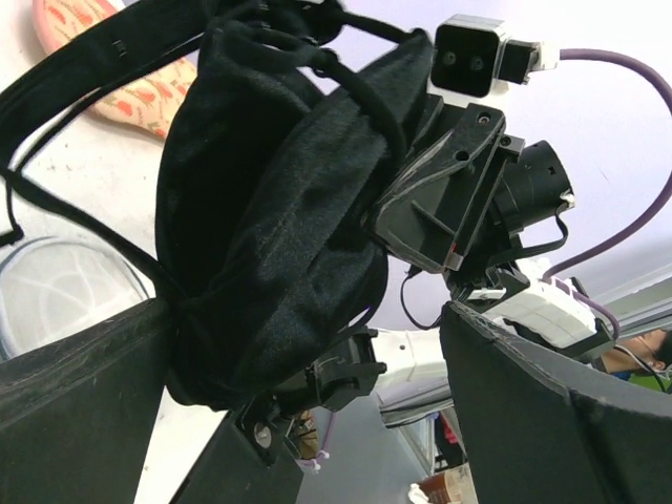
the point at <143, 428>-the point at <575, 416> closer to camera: point at <575, 416>
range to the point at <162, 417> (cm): 42
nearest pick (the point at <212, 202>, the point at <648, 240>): point at <212, 202>
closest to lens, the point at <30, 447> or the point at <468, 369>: point at <30, 447>
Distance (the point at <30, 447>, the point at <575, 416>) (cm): 9
